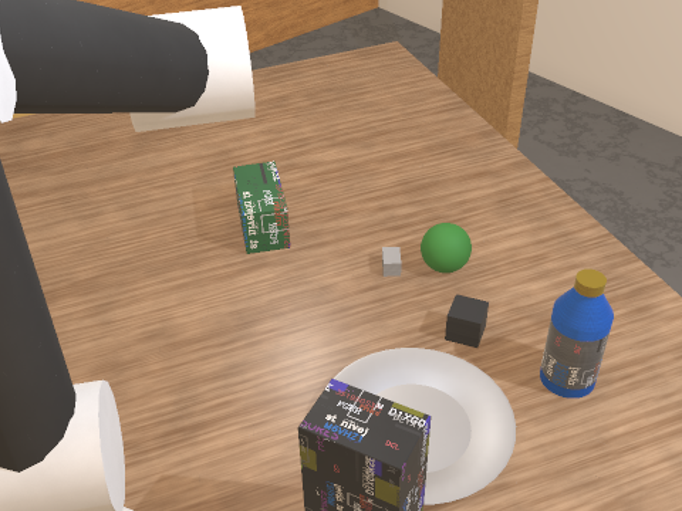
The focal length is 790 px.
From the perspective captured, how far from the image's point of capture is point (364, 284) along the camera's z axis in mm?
1050

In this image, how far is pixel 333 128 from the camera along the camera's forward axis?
4.489 ft

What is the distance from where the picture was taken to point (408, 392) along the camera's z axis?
89.9cm

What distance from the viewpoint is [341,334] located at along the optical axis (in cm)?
97.9

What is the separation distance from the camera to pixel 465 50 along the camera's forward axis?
2.454 meters

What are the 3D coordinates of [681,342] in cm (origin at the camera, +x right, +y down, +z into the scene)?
(40.5, 10.4, 95.9)

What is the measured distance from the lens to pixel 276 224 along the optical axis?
1.083 meters

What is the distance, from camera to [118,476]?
61.7 centimetres

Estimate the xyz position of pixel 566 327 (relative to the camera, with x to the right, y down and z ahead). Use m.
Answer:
(0.235, 0.075, 0.837)

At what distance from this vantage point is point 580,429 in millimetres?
861

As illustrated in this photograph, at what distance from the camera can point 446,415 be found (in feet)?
2.864
